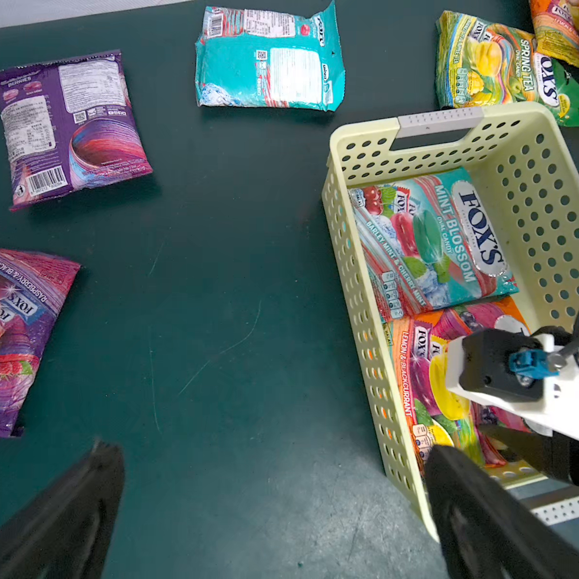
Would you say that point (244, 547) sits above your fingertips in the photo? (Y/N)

N

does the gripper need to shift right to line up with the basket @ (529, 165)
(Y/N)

Y

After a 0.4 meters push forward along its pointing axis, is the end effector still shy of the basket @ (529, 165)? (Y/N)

N

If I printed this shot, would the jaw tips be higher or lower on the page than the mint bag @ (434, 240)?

lower

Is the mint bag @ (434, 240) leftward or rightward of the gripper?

right

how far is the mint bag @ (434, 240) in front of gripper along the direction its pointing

about 0.240 meters

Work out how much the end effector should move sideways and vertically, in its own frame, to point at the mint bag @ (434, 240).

right 0.157 meters, down 0.023 meters

